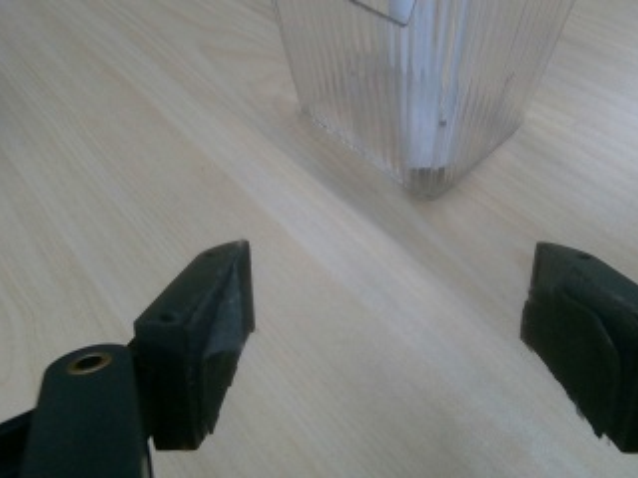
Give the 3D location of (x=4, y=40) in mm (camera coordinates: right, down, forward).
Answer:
(-224, -142, 326)

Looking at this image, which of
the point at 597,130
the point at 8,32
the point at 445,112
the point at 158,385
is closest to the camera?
the point at 158,385

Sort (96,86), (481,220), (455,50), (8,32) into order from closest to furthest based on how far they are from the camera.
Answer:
(455,50), (481,220), (96,86), (8,32)

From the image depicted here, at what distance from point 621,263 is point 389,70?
129mm

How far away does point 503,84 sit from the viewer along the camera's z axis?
0.173 meters

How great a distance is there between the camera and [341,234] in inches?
8.02

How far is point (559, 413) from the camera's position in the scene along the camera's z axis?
15.1 cm

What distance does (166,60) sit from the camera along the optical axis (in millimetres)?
293

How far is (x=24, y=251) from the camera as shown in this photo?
0.220m

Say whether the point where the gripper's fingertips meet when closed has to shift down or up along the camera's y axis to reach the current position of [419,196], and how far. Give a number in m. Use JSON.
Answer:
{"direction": "up", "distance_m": 0.027}

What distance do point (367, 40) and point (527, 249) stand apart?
4.42 inches

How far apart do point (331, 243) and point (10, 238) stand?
16.1cm

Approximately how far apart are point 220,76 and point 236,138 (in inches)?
2.30

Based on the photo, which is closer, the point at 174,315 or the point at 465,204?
the point at 174,315

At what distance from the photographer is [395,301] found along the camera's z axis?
0.182 m

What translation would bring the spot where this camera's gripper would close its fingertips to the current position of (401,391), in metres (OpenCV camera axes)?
(0.015, 0.052, 0.051)

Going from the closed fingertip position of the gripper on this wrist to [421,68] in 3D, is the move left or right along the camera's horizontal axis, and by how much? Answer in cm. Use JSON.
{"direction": "right", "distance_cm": 1.9}

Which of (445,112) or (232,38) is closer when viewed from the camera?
(445,112)

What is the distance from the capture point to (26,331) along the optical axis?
196 millimetres

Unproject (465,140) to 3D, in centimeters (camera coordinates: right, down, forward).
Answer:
(6.4, -4.3, 18.6)

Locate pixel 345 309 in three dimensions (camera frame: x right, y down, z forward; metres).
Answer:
(0.012, 0.030, 0.183)

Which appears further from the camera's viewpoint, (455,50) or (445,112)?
(445,112)

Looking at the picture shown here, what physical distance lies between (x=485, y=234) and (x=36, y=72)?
0.304 metres

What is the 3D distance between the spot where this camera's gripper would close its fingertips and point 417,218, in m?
0.098

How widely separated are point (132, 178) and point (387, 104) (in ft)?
0.469

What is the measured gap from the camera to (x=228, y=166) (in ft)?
0.770

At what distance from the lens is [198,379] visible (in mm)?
70
